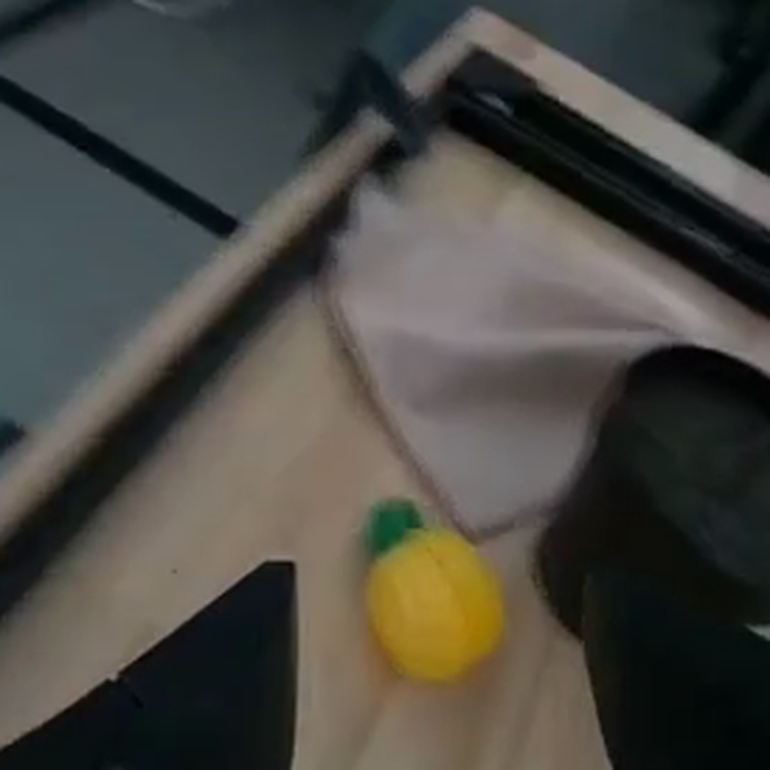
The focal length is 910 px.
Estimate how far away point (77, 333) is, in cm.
146.9
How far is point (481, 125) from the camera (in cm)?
59.9
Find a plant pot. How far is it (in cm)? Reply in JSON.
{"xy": [709, 507], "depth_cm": 34.3}
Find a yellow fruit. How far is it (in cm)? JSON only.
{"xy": [434, 605], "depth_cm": 33.6}
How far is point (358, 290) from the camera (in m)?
0.461
